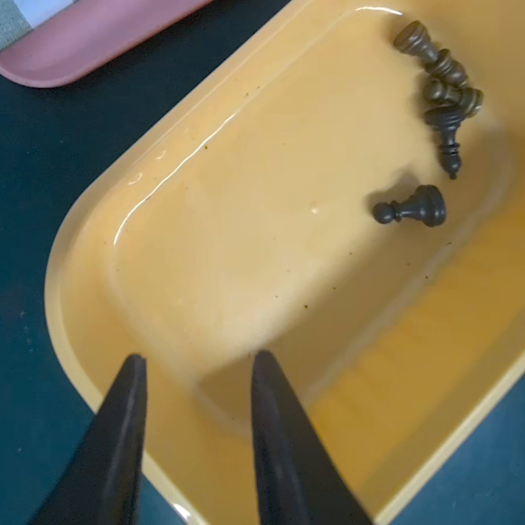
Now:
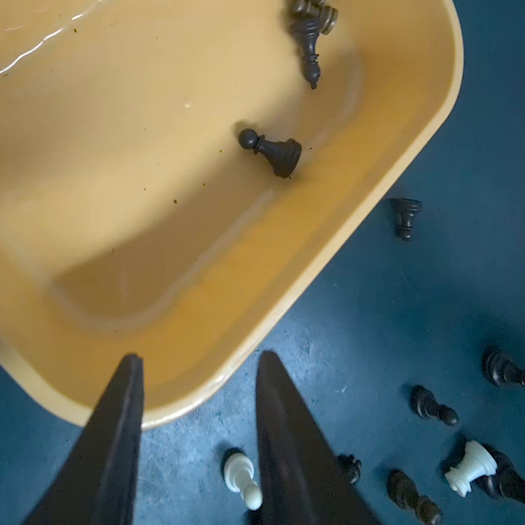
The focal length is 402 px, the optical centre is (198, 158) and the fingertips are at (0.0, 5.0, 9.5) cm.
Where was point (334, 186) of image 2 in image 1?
[484, 306]
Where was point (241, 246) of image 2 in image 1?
[374, 354]
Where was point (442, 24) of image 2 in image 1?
out of view
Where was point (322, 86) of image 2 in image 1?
[463, 175]
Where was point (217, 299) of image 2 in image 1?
[356, 417]
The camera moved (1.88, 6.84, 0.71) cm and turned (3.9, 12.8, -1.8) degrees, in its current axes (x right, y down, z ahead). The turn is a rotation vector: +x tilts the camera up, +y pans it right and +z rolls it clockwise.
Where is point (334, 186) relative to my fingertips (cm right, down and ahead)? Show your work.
Same point in image 1: (484, 306)
Lens distortion: small
Without the rotation = (484, 306) rotated by (-3.9, -12.8, 1.8) degrees = (366, 325)
Disparity in y = 325 - 186 = 139 px
Pixels from centre = 325 - 158 = 167 px
Depth = (focal length * move down - pixels from centre * move ahead) / disparity = (402 * 6.84 - 167 * 0.71) / 139 = (2749.68 - 118.57) / 139 = 2631.11 / 139 = 18.9 cm
Right of the camera = (x - centre x) * depth / focal length = (334 - 198) * 18.9 / 402 = 6.4 cm
Down from the camera = (y - centre y) * depth / focal length = (186 - 158) * 18.9 / 402 = 1.3 cm
Offset = (right, down, depth) - fingertips = (6.4, 1.3, 18.9) - (0.0, 5.0, 9.5) = (6.4, -3.7, 9.4) cm
If I closed now, would that point be between the fingertips? no
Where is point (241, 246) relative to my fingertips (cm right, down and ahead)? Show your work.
Same point in image 1: (374, 354)
Lens distortion: small
Without the rotation = (374, 354) rotated by (-3.9, -12.8, 1.8) degrees = (273, 378)
Disparity in y = 378 - 246 = 132 px
Pixels from centre = 378 - 158 = 220 px
Depth = (focal length * move down - pixels from centre * move ahead) / disparity = (402 * 6.84 - 220 * 0.71) / 132 = (2749.68 - 156.2) / 132 = 2593.48 / 132 = 19.6 cm
Right of the camera: about 2.1 cm
Down from the camera: about 4.0 cm
Offset = (right, down, depth) - fingertips = (2.1, 4.0, 19.6) - (0.0, 5.0, 9.5) = (2.1, -1.0, 10.1) cm
If I closed now, would that point be between the fingertips? no
